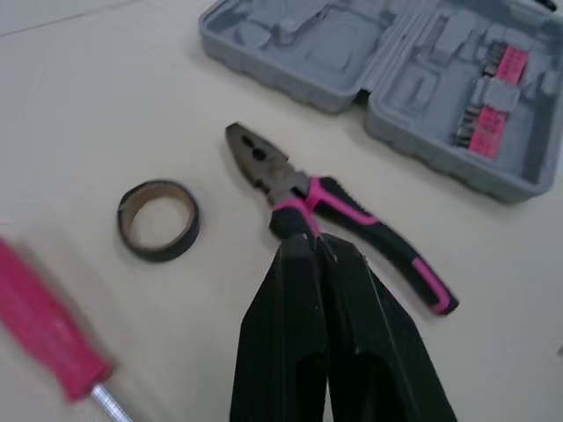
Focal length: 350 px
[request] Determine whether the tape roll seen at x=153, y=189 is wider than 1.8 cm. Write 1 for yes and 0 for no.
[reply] 1
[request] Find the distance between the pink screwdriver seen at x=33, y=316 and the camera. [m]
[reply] 0.143 m
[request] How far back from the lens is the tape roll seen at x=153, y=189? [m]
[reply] 0.189 m
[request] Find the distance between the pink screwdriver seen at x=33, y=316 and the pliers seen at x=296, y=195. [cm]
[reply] 13.3 cm
